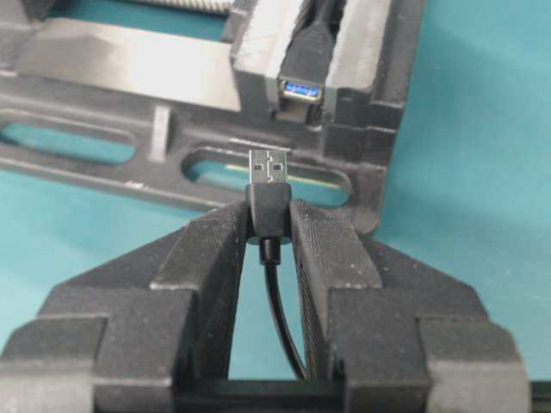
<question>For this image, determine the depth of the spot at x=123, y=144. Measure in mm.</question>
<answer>267</answer>
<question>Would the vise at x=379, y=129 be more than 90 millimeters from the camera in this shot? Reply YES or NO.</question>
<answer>YES.</answer>
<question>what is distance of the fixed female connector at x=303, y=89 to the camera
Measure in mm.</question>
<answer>214</answer>
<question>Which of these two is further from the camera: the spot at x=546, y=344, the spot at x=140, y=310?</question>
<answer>spot at x=546, y=344</answer>
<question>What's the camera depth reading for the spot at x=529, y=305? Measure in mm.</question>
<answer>222</answer>
